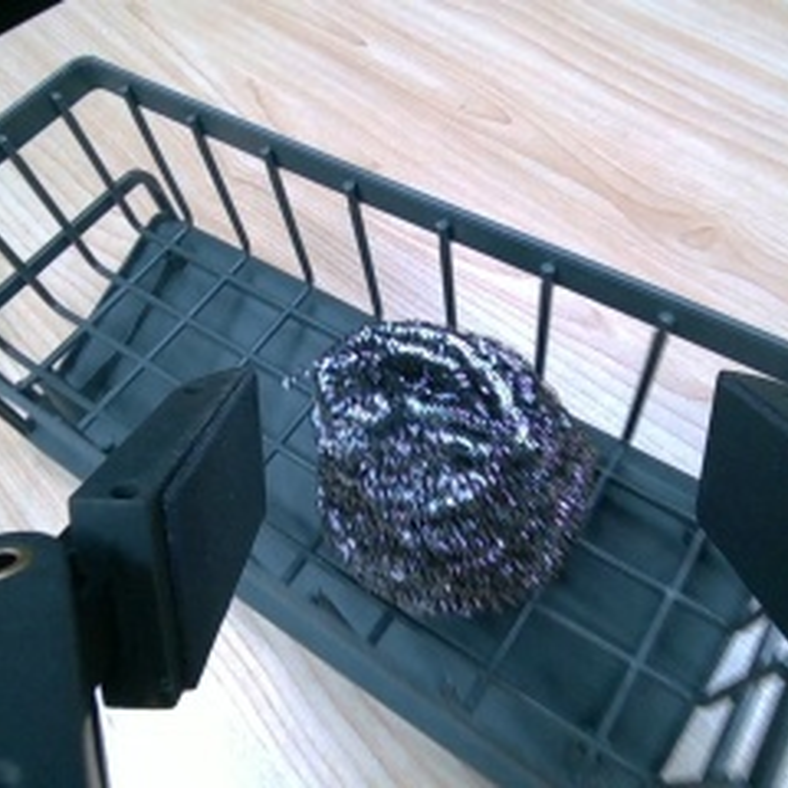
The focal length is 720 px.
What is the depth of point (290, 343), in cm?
23.8
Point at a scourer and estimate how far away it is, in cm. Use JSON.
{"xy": [454, 461], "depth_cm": 13.2}
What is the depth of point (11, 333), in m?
0.292
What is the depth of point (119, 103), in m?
0.358
